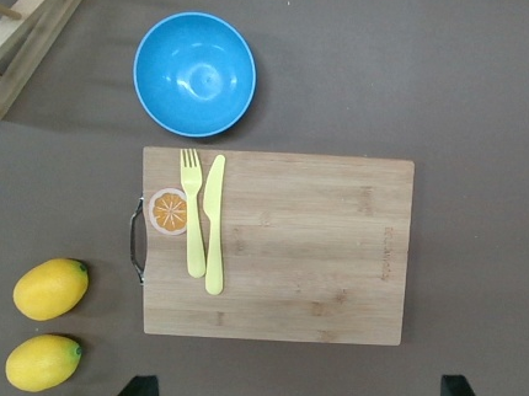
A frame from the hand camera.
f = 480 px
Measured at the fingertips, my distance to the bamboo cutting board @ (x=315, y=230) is 42.8 centimeters.
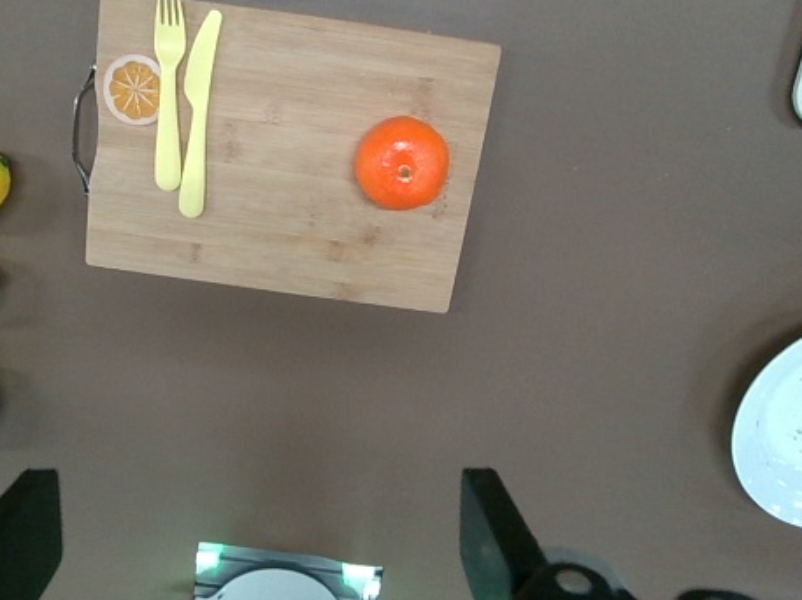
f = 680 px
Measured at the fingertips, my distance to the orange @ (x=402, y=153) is 38.6 centimeters.
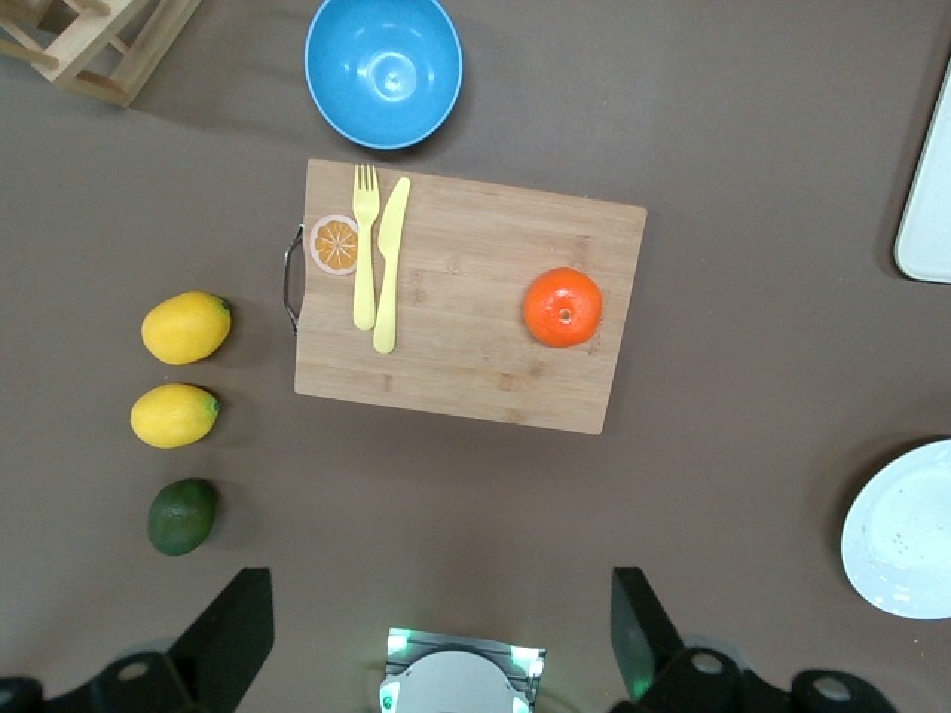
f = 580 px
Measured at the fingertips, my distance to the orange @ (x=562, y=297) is 38.7 centimeters.
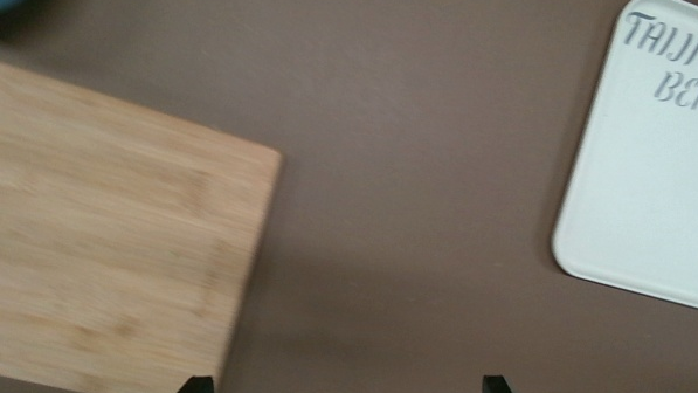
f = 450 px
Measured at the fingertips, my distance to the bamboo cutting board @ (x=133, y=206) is 27.8 centimeters.
